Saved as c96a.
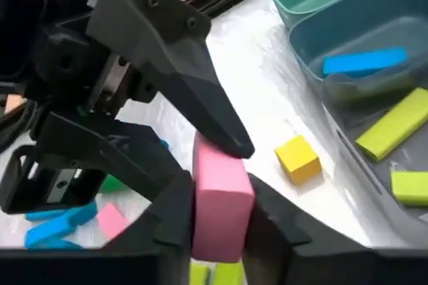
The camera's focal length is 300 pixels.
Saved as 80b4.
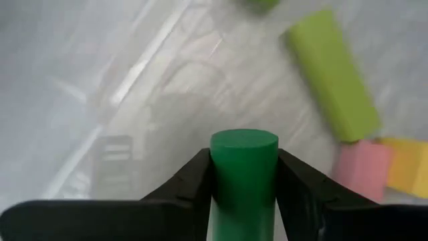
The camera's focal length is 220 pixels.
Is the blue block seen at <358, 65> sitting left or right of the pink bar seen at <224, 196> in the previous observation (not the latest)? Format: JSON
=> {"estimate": "right"}
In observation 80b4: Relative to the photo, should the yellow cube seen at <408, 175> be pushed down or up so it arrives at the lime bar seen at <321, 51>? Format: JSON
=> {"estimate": "up"}
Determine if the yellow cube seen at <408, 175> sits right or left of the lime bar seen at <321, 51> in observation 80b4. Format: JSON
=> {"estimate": "right"}
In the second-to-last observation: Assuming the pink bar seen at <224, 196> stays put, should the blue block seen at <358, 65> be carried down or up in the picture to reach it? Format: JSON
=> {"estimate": "down"}
